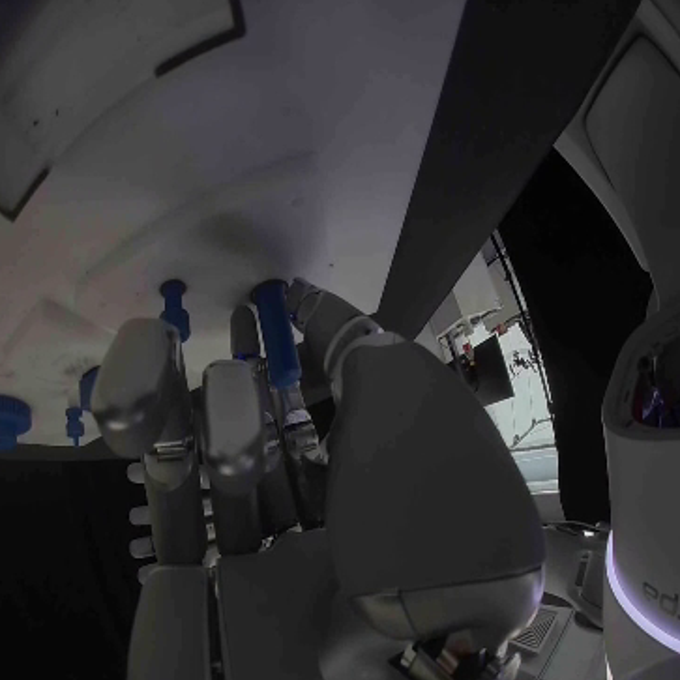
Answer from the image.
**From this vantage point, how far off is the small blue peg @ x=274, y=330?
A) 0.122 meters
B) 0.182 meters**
A

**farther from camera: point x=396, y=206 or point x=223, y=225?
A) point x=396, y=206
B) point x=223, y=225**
A

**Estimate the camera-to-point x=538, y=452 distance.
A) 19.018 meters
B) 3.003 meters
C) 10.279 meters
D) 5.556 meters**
B

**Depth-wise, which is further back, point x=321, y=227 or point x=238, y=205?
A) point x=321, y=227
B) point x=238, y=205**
A

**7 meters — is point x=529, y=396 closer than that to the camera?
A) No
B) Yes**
B

